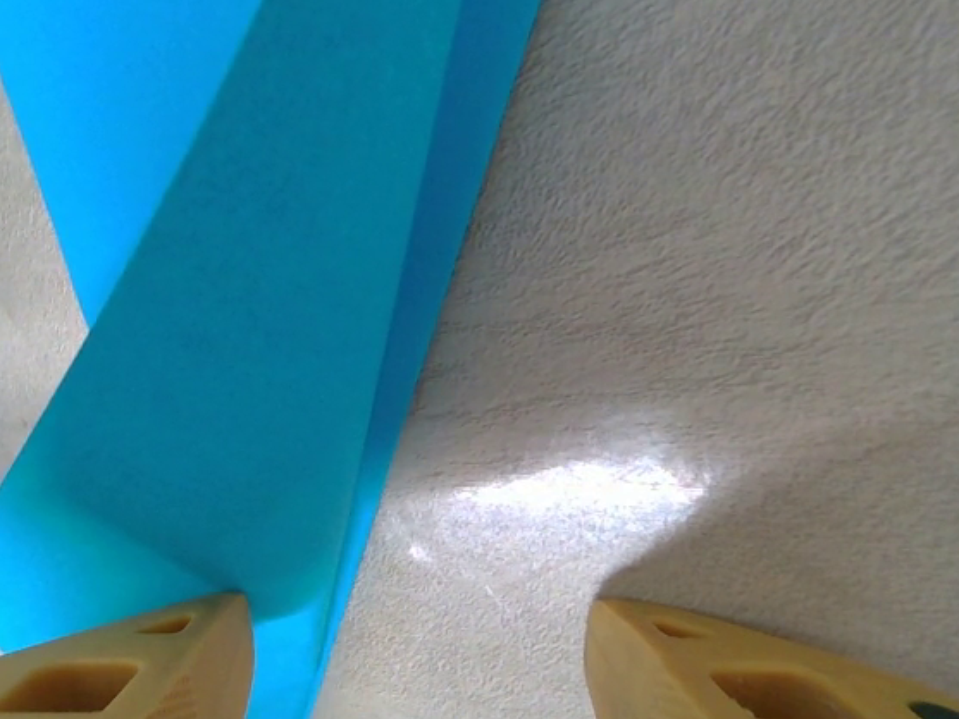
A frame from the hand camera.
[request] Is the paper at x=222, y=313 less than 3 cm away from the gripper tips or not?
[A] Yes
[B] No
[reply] [B] No
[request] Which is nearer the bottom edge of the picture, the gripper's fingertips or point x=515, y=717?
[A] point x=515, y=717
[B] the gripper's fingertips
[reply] [A] point x=515, y=717
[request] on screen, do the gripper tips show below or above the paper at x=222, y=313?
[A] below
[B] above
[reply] [A] below
